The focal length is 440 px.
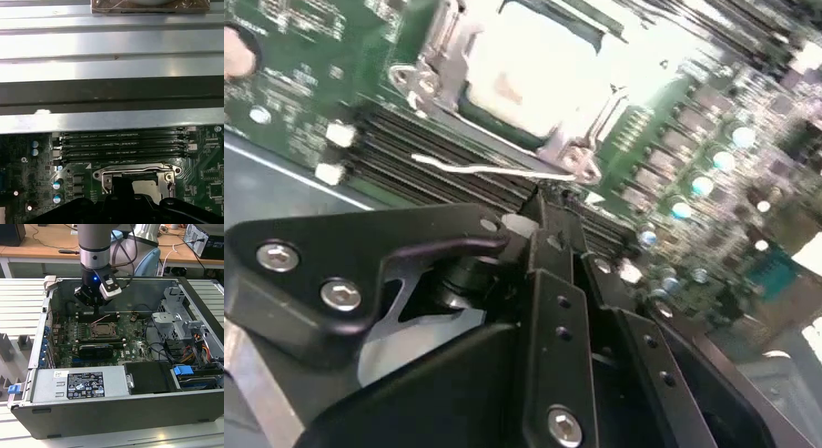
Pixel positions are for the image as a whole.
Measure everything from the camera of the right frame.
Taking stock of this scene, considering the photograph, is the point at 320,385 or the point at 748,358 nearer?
the point at 320,385

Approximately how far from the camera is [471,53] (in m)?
0.174

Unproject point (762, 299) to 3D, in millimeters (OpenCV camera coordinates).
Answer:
(125, 39, 227)

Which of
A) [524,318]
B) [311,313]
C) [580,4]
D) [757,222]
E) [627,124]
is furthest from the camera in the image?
[757,222]

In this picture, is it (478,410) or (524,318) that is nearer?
(478,410)

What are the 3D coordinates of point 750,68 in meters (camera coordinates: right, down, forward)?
(0.091, -0.063, 0.178)

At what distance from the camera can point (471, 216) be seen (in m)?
0.110

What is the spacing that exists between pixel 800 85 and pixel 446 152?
0.152 metres

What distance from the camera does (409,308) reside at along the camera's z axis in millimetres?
102

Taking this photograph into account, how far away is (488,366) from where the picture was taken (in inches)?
2.98

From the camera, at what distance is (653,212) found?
0.215 m

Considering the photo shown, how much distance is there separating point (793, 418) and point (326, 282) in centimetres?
18.5

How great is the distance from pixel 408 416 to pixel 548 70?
14.7cm

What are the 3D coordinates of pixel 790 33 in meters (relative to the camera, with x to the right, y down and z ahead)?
(0.099, -0.070, 0.164)

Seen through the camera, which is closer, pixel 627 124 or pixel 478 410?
pixel 478 410

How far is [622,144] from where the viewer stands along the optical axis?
0.647 ft

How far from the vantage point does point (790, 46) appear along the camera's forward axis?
0.533 ft

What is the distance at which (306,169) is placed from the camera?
0.697 feet

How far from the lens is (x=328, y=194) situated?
20.9cm

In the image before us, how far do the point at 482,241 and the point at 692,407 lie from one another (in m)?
0.056

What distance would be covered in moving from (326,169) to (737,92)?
0.178 meters

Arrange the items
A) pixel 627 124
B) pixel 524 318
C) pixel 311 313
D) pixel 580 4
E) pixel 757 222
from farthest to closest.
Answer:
pixel 757 222, pixel 627 124, pixel 580 4, pixel 524 318, pixel 311 313
